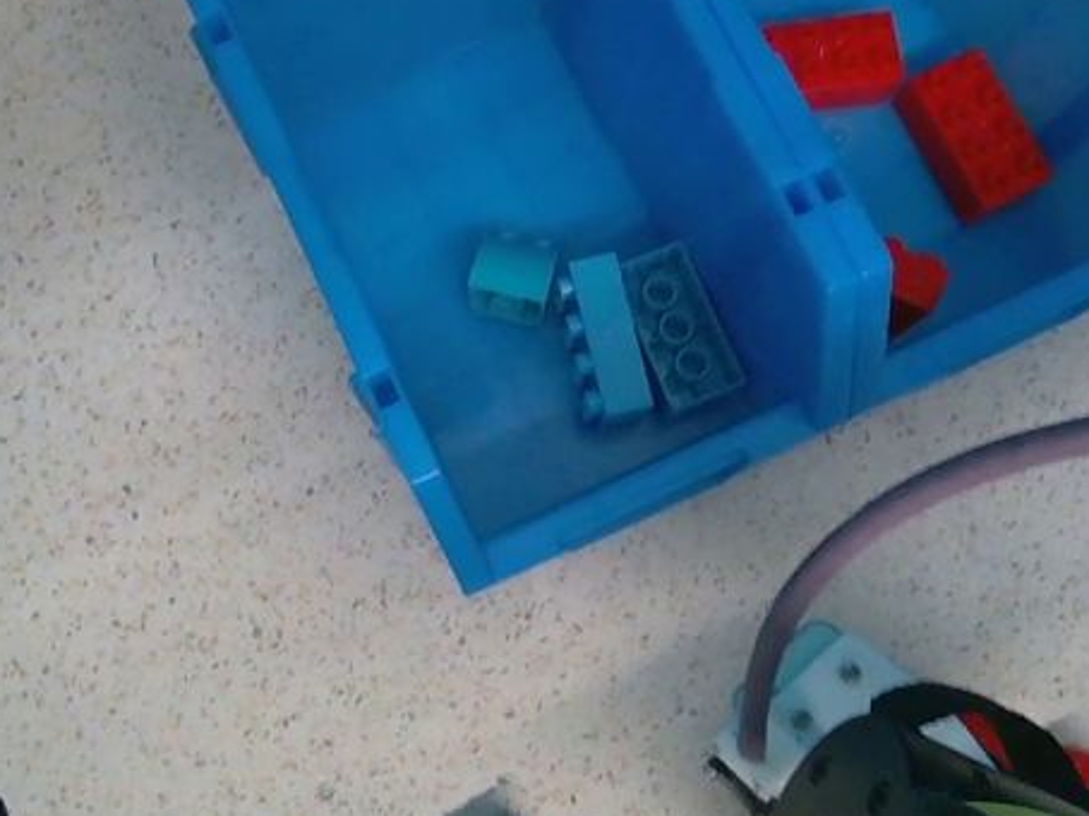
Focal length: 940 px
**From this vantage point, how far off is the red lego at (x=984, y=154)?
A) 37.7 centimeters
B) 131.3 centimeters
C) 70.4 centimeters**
A)

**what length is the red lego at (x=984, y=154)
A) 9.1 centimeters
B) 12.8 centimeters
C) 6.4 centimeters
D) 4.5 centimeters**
C)

